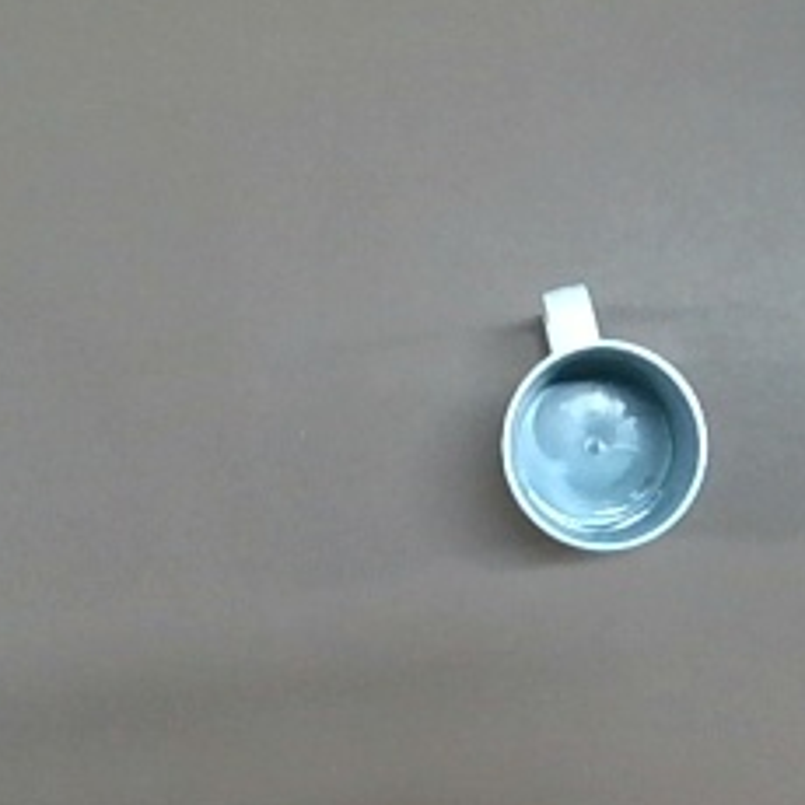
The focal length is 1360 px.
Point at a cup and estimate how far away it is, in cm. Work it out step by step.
Pixel: (603, 449)
Edge pixels: (570, 547), (637, 348)
Span in the image = sqrt((637 - 570)^2 + (547 - 348)^2) = 210 px
Physical span ≈ 9.0 cm
Depth = focal length * physical span / span in the image = 1360 * 9.0 / 210 = 58.3 cm
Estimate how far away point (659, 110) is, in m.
0.61
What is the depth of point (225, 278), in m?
0.62
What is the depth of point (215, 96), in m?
0.61
